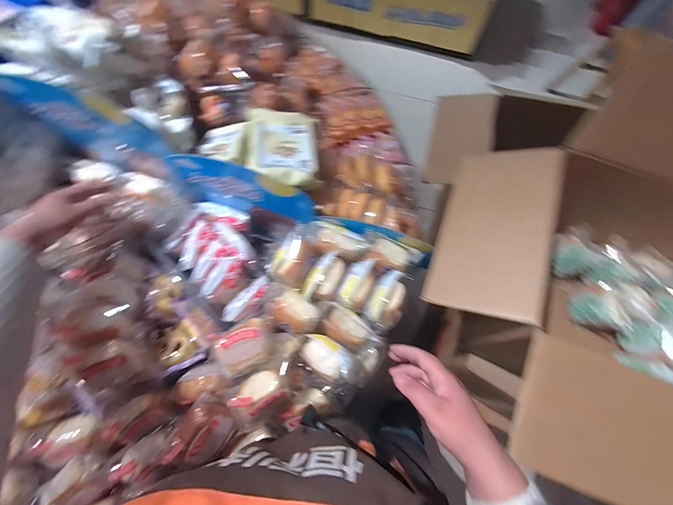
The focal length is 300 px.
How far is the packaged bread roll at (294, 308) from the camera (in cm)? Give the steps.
Opposite edges: (274, 298), (314, 329)
Actual size ≈ 9.3 cm
Size in the image = √((314 − 274)² + (329 − 298)²) = 51 px
Depth = focal length × actual size / size in the image = 300 × 9.3 / 51 = 54.7 cm
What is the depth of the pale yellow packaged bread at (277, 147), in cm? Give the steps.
Opposite edges: (288, 111), (288, 185)
Actual size ≈ 14.0 cm
Size in the image = 185 − 111 = 74 px
Depth = focal length × actual size / size in the image = 300 × 14.0 / 74 = 56.8 cm
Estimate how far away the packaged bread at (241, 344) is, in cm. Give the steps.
Opposite edges: (215, 361), (271, 331)
Actual size ≈ 10.9 cm
Size in the image = √((271 − 215)² + (361 − 331)²) = 64 px
Depth = focal length × actual size / size in the image = 300 × 10.9 / 64 = 51.1 cm
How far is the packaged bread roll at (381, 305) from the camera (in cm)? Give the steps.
Opposite edges: (403, 273), (375, 330)
Actual size ≈ 12.3 cm
Size in the image = √((403 − 375)² + (330 − 273)²) = 64 px
Depth = focal length × actual size / size in the image = 300 × 12.3 / 64 = 57.7 cm
